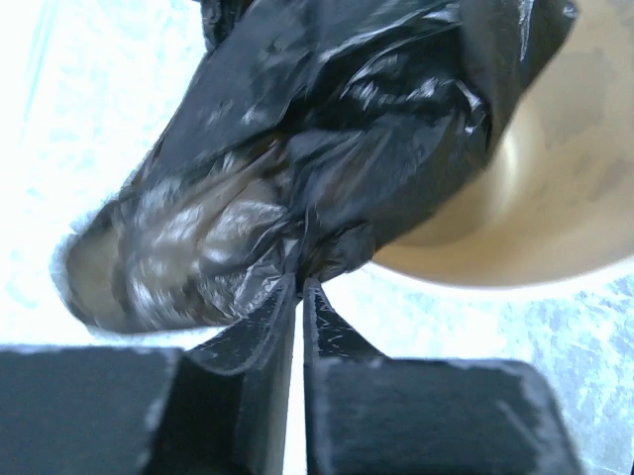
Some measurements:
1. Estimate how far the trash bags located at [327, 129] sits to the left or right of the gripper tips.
0.01 m to the right
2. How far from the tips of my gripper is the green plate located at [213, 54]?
Can't see any green plate
